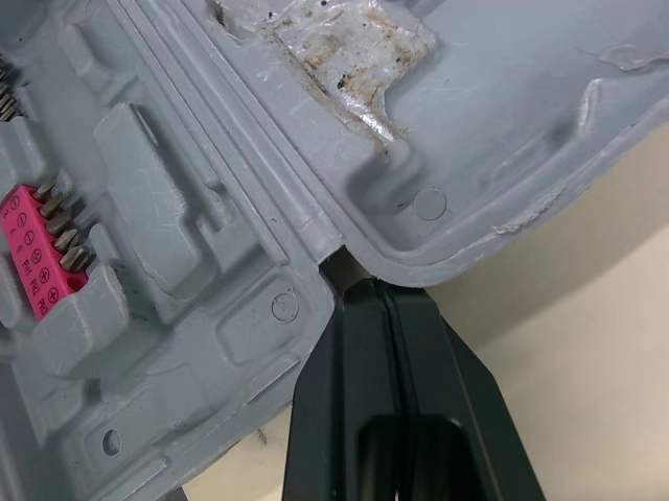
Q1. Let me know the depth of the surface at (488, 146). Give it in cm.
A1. 9.4 cm

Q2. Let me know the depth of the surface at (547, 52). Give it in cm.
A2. 9.4 cm

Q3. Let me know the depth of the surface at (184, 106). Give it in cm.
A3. 11.7 cm

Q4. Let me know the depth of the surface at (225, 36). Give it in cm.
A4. 11.9 cm

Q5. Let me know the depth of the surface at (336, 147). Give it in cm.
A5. 9.8 cm

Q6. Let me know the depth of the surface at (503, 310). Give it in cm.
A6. 8.9 cm

